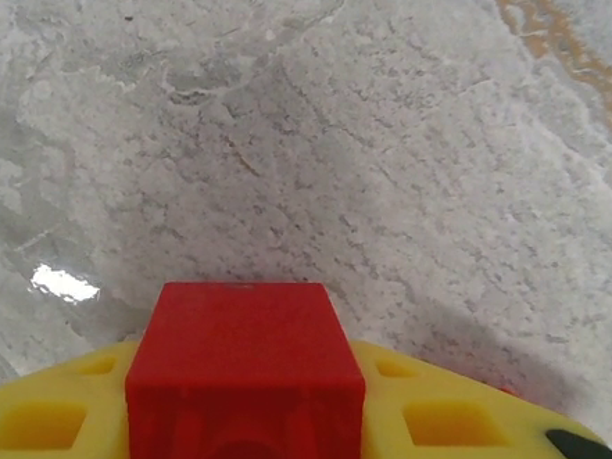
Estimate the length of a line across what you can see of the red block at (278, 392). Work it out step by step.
Real size ≈ 3.1 cm
Edges: (125, 392), (364, 392)
Size in pixels = 364 - 125 = 239 px
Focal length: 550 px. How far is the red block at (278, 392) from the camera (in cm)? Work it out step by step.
Distance from the camera = focal length × real size / size in pixels = 550 × 3.1 / 239 = 7.1 cm
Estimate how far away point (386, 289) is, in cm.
11.7
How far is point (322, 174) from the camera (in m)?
0.11
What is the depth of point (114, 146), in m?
0.11
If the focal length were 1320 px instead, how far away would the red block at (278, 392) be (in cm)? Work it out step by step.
Distance from the camera = focal length × real size / size in pixels = 1320 × 3.1 / 239 = 17.1 cm
